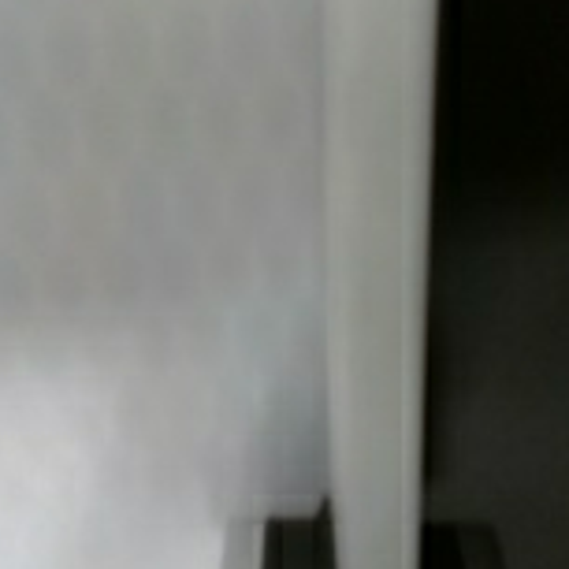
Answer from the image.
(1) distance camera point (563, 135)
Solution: around 79 mm
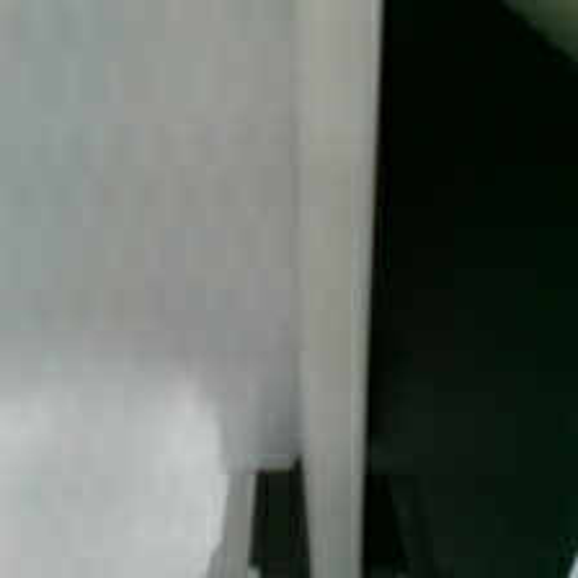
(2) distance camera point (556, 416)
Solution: around 101 mm
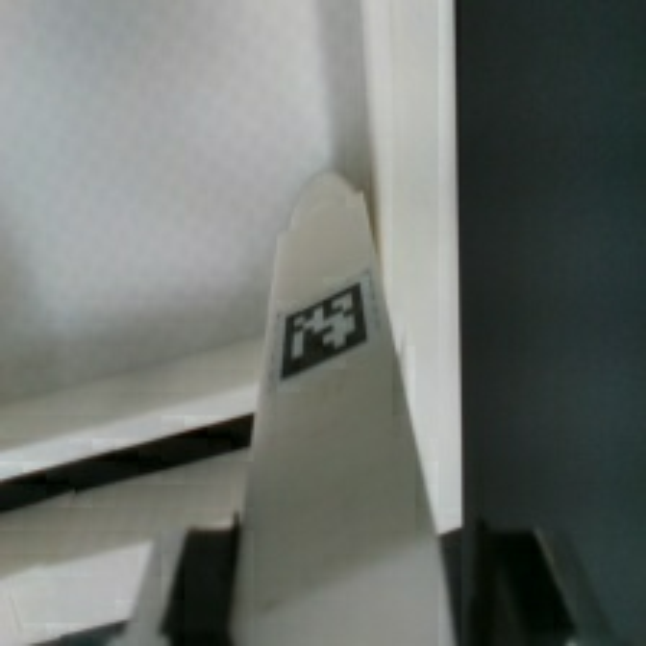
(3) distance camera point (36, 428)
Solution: around 188 mm
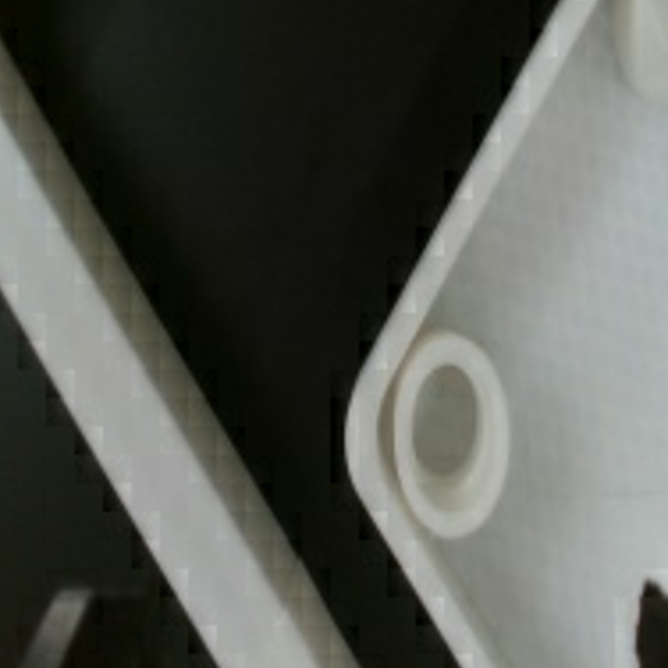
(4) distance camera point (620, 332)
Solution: around 183 mm
